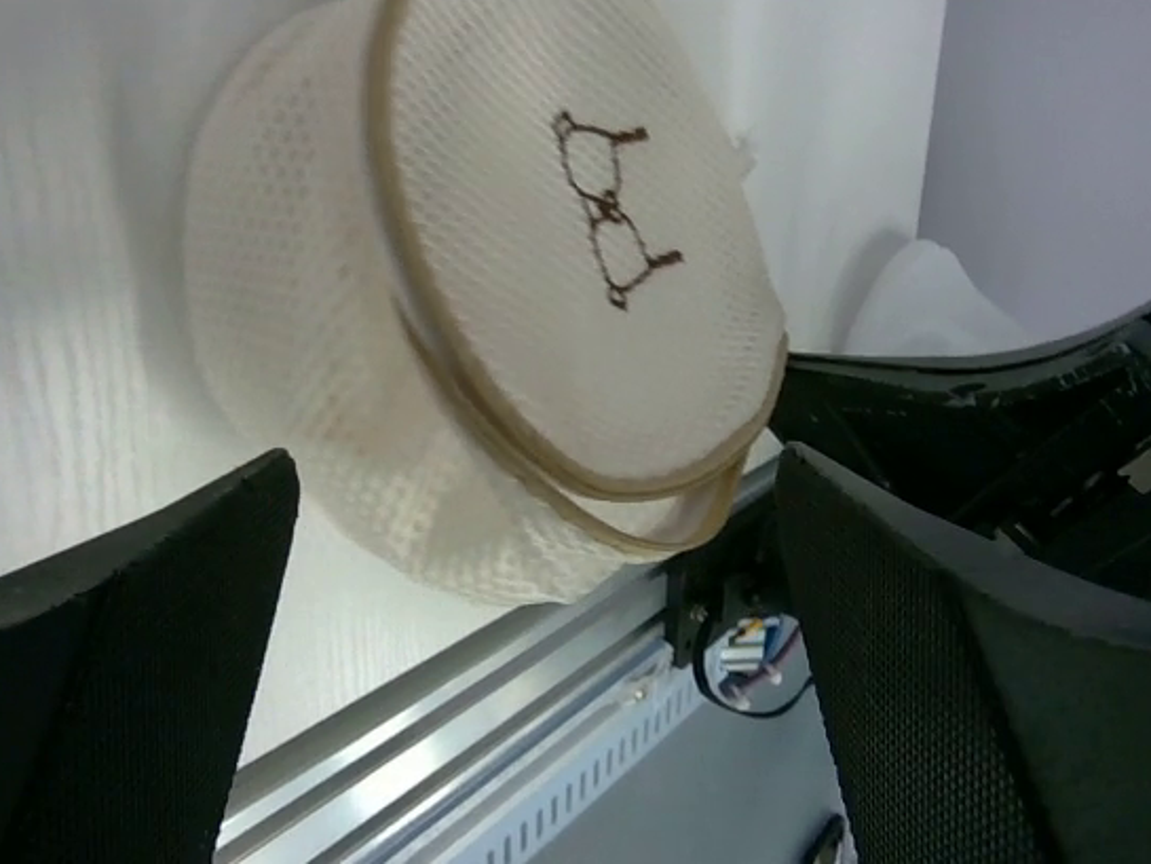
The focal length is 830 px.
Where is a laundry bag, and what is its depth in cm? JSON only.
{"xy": [486, 273], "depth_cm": 19.2}
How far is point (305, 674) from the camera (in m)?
0.28
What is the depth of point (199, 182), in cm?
21.6
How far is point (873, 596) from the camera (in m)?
0.11
